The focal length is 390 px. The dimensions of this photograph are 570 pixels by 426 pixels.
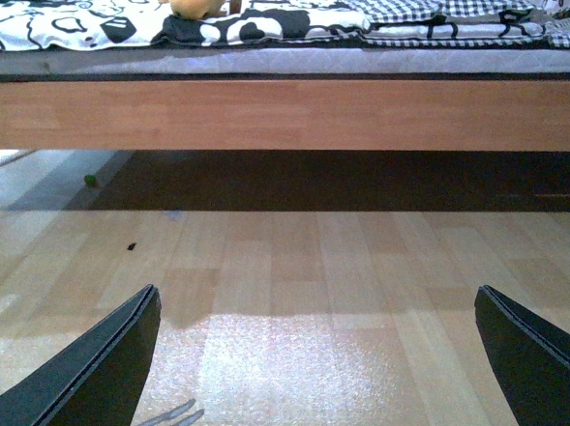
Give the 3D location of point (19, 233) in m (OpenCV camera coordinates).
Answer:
(-0.760, 0.058, 1.091)

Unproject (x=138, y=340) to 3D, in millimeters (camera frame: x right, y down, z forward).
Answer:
(-34, 29, 88)

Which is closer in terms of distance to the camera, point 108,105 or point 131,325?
point 131,325

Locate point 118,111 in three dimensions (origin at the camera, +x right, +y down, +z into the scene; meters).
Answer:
(-0.387, -0.237, 0.892)

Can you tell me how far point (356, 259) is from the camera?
0.993 m

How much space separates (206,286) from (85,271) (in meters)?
0.312

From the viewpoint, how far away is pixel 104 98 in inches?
34.66

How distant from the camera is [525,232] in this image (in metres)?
1.076

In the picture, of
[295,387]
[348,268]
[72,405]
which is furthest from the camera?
[348,268]

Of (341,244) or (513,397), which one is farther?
(341,244)

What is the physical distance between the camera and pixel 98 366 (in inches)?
2.89

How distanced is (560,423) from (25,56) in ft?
3.639

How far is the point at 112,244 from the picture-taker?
1045mm

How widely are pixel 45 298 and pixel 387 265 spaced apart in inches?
31.97

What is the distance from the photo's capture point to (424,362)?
2.338 ft

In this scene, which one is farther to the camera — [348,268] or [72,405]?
[348,268]

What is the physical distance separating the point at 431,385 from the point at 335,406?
174 mm

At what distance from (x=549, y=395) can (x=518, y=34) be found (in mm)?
1049

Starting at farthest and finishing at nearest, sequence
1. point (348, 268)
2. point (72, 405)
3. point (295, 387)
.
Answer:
point (348, 268), point (295, 387), point (72, 405)

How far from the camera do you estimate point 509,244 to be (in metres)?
1.028

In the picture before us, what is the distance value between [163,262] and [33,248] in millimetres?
372

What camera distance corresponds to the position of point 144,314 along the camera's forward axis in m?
0.091

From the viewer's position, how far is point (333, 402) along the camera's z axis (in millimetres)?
644
